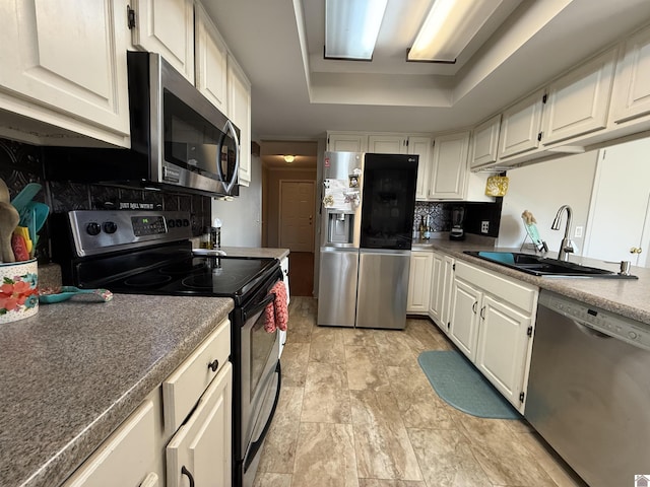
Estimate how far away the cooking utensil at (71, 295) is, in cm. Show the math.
Opposite edges: (38, 295), (112, 293)
Actual size ≈ 21.6 cm
Size in the image = √((112 − 38)² + (295 − 293)²) = 74 px
Focal length ≈ 270 px
Depth = focal length × actual size / size in the image = 270 × 21.6 / 74 = 78.8 cm
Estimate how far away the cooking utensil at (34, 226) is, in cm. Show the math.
Opposite edges: (48, 206), (33, 246)
Actual size ≈ 11.9 cm
Size in the image = √((48 − 33)² + (246 − 206)²) = 43 px
Depth = focal length × actual size / size in the image = 270 × 11.9 / 43 = 74.7 cm
